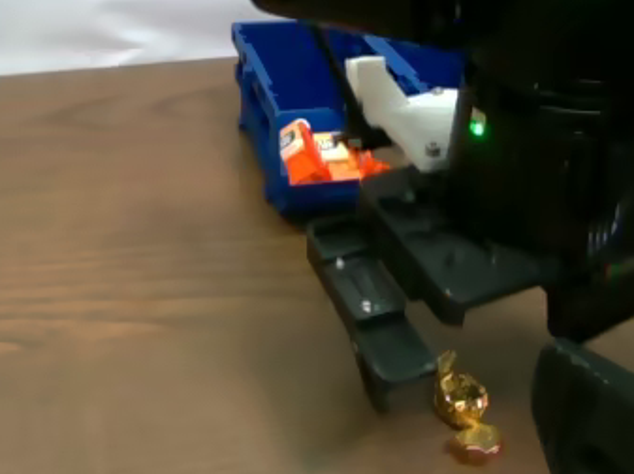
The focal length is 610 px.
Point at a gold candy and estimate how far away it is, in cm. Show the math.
Position in the image: (461, 397)
Edges: (440, 416), (487, 398)
Size in the image = sqrt((487 - 440)^2 + (416 - 398)^2) = 50 px
Physical size ≈ 2.2 cm
Distance = focal length * physical size / size in the image = 610 * 2.2 / 50 = 26.8 cm
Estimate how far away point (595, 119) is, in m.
0.162
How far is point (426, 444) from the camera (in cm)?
26.5
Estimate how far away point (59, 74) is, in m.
0.603
